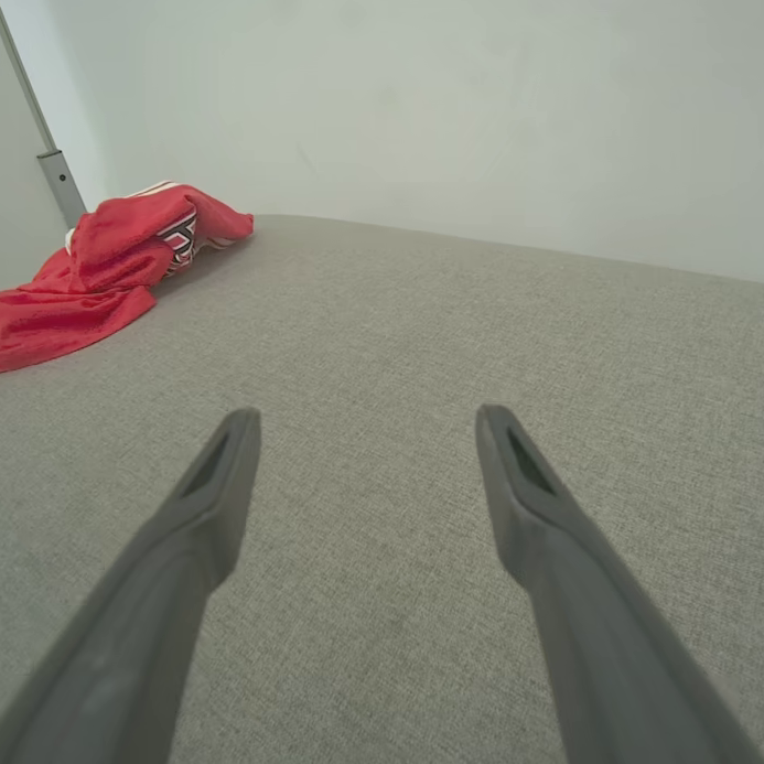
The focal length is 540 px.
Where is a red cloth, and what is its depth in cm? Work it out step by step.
Position in the image: (139, 236)
Opposite edges: (70, 237), (131, 320)
Apparent size = √((131 − 70)² + (320 − 237)²) = 103 px
Actual size ≈ 7.4 cm
Depth = focal length × actual size / apparent size = 540 × 7.4 / 103 = 38.8 cm
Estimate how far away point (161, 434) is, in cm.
28.9
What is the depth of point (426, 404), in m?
0.27
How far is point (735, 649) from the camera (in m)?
0.16
